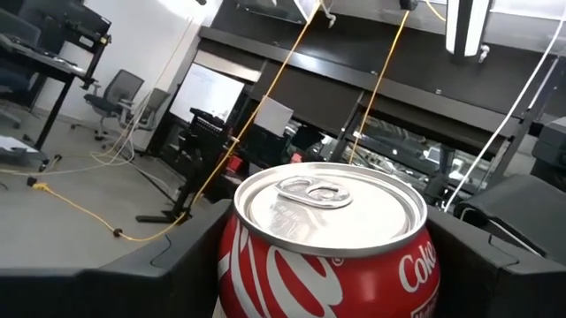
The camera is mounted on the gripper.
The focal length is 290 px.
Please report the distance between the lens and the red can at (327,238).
0.070 meters.
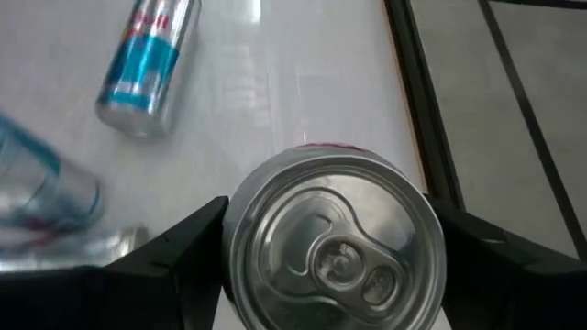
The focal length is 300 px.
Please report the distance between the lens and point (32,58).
0.257 meters.
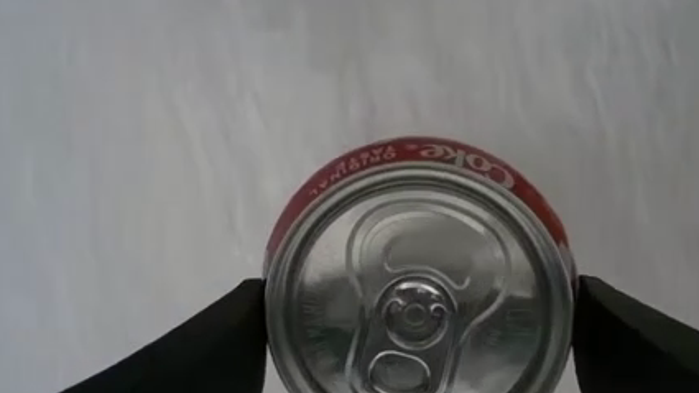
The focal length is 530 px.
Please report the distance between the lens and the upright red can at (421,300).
0.096 meters.
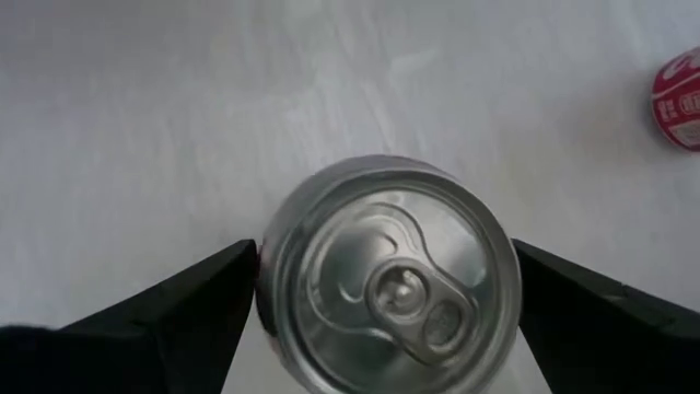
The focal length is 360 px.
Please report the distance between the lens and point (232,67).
0.199 meters.
